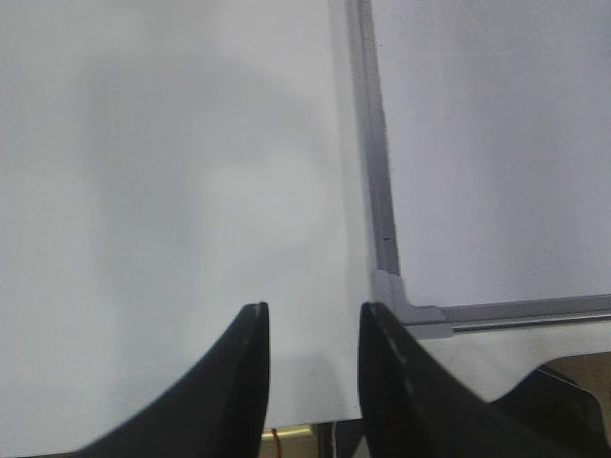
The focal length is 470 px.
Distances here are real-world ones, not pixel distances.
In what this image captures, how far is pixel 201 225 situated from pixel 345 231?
0.113 meters

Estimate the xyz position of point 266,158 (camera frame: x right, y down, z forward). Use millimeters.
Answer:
(-32, -45, 385)

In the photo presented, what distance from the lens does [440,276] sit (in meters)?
0.357

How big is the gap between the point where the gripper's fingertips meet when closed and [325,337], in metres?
0.238

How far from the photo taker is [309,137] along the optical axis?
0.390 m

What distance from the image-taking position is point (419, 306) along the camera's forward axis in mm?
352

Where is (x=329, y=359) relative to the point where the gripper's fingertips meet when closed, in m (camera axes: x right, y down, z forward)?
(0.015, 0.072, 0.227)

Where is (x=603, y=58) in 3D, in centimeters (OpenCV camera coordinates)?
(25.3, -13.1, 40.2)

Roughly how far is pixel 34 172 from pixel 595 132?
17.91 inches

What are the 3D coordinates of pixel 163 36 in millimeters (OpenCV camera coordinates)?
(-124, -155, 414)

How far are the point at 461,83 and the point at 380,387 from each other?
14.02 inches

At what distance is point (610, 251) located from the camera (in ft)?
1.188

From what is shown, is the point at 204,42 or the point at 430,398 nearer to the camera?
the point at 430,398

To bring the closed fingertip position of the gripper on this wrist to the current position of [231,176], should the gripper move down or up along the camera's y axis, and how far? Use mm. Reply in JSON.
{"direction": "up", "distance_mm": 65}

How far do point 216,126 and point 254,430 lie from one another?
1.066 ft

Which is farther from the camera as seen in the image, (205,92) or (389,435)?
(205,92)

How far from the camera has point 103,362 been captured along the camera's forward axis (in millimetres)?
347

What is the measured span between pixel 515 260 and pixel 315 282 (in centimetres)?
15.3

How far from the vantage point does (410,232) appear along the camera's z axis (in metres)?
0.366

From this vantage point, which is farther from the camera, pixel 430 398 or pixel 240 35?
pixel 240 35

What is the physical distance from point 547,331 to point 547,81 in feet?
0.671

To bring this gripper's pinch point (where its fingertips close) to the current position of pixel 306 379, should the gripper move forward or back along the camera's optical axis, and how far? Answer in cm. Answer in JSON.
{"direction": "forward", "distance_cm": 22.4}

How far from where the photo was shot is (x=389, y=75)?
1.310ft

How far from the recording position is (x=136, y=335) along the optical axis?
1.153 feet

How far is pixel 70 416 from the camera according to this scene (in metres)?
0.339
